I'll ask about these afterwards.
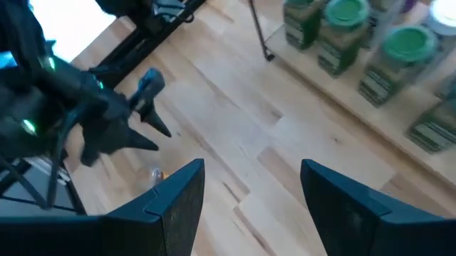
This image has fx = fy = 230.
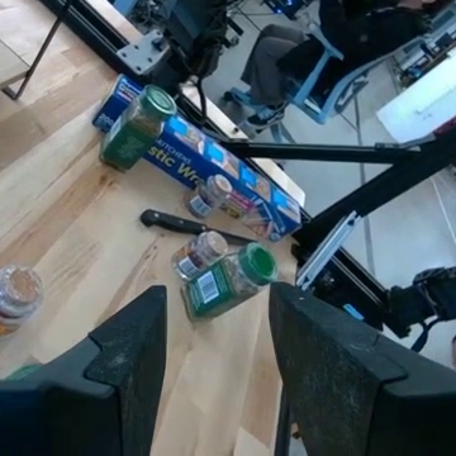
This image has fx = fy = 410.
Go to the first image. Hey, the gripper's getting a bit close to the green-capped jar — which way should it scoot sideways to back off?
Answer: left
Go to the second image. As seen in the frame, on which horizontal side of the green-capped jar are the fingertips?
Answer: right
